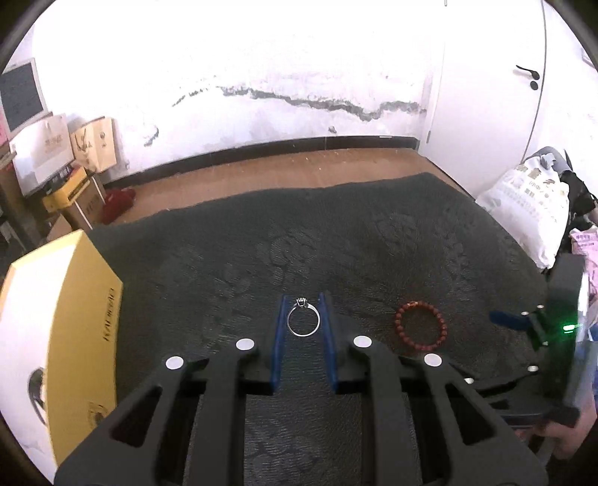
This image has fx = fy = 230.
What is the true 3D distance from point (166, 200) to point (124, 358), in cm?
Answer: Best guess: 120.8 cm.
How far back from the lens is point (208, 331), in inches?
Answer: It's about 8.7 in away.
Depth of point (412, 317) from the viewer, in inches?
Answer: 9.0 in from the camera.
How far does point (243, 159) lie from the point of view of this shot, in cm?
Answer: Roughly 144.8 cm from the viewpoint.
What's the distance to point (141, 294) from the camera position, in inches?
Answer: The depth is 9.7 in.
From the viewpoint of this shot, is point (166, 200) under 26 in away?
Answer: No.
